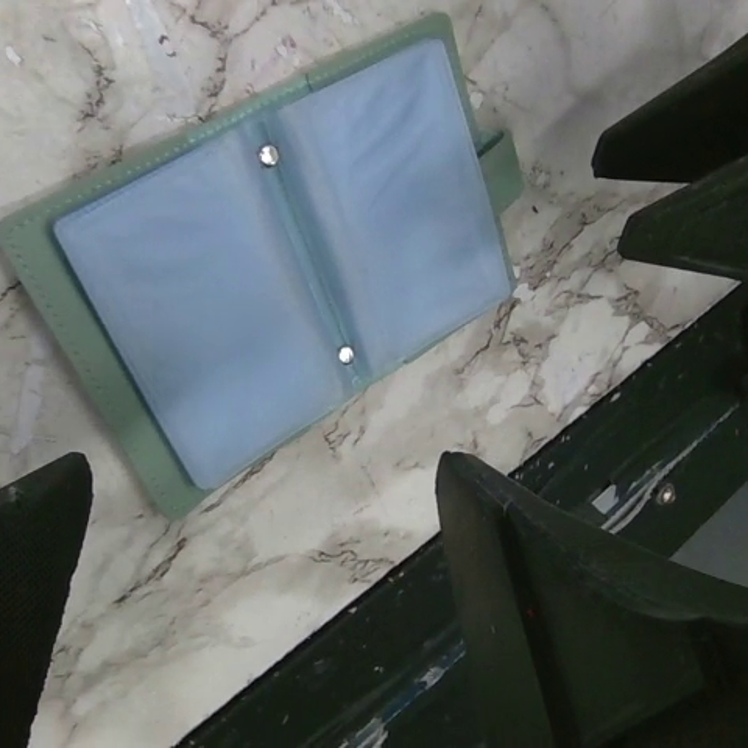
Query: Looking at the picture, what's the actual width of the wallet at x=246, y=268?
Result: 10.2 cm
